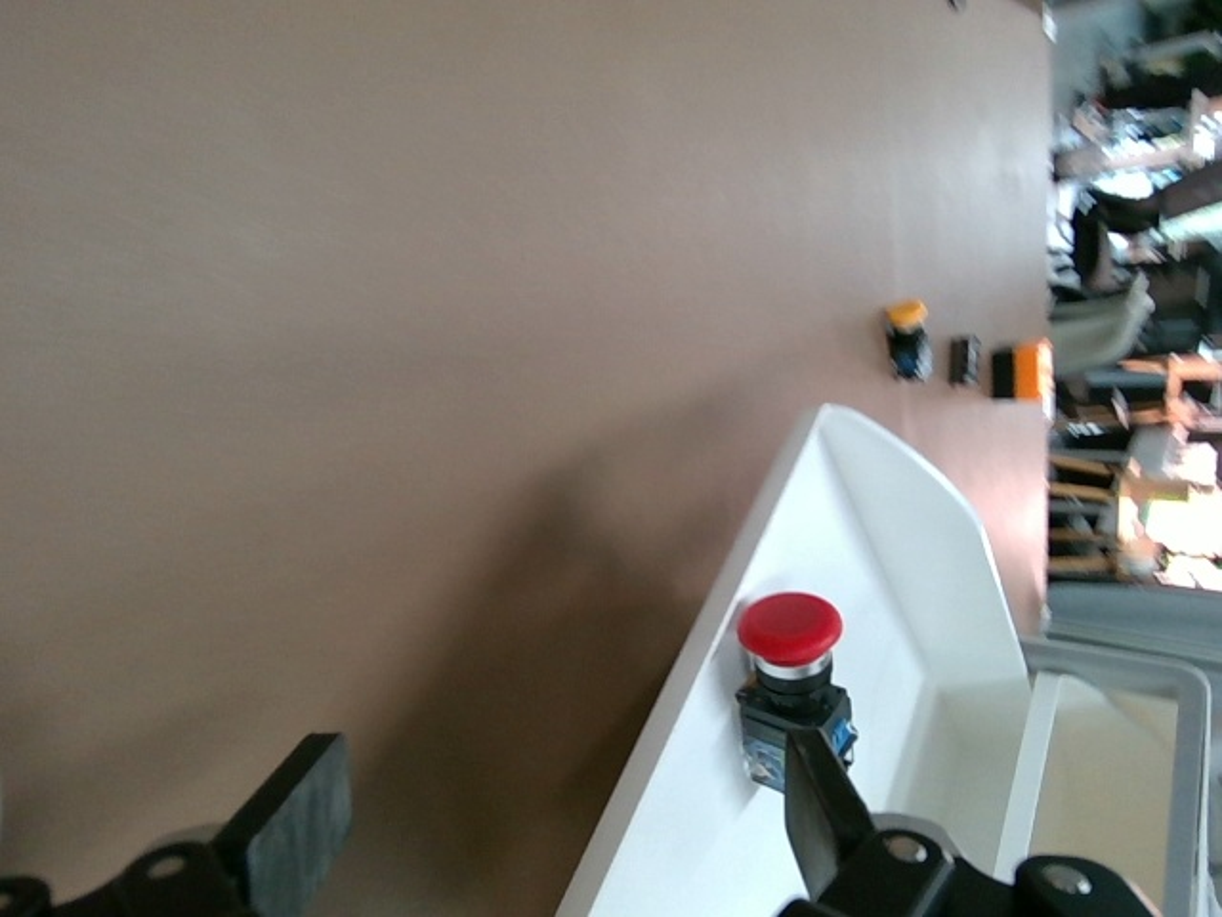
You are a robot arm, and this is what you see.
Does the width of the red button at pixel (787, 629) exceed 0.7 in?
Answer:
yes
